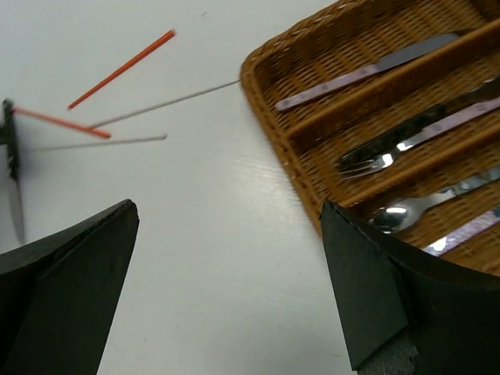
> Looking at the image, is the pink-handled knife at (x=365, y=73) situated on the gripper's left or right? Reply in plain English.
For the pink-handled knife at (x=365, y=73), it's right.
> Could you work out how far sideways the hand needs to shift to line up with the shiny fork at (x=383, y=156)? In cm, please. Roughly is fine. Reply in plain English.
Should be 15 centimetres to the right.
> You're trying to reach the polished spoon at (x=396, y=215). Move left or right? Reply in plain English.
Hmm, right.
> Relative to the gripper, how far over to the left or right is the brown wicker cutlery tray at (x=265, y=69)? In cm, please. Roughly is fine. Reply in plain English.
Something like 3 centimetres to the right.
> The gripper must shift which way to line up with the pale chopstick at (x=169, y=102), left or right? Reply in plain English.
The answer is left.
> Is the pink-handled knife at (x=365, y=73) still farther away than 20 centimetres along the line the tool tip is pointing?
yes
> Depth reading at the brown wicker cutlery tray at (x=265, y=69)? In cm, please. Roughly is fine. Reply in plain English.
Looks like 38 centimetres.
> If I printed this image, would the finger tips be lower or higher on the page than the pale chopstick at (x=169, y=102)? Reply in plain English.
The finger tips are lower in the image.
